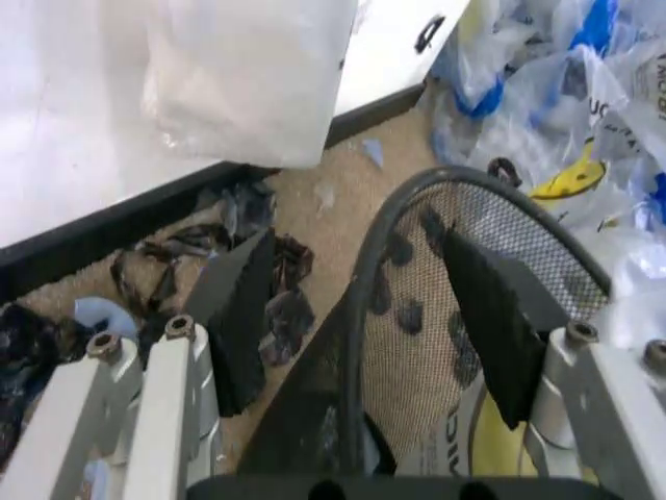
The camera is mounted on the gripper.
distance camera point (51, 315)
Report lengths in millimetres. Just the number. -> 298
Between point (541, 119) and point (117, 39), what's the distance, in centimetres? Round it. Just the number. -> 68
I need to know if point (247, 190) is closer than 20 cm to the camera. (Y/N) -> N
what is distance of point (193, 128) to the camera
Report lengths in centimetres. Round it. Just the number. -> 19
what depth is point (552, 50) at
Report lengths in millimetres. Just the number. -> 644
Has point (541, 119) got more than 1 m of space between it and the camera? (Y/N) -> N
